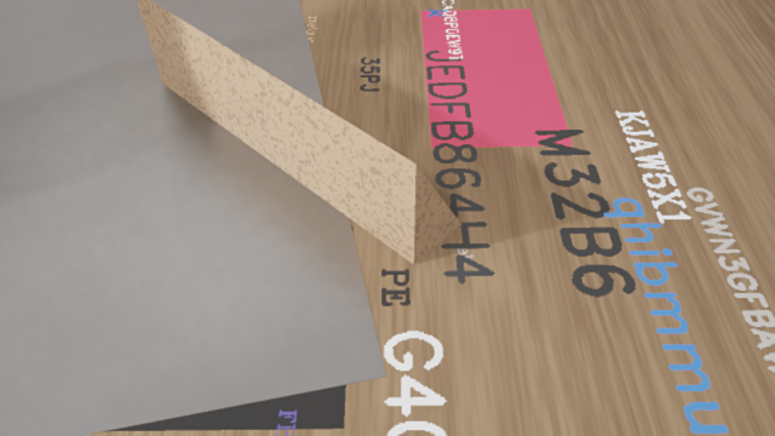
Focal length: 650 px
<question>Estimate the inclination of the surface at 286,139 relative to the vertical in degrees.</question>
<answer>0</answer>
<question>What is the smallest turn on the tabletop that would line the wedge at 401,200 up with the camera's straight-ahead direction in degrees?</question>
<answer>45</answer>
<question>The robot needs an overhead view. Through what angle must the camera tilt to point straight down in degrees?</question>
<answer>44</answer>
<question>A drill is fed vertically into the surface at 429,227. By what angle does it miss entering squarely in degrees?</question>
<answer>90</answer>
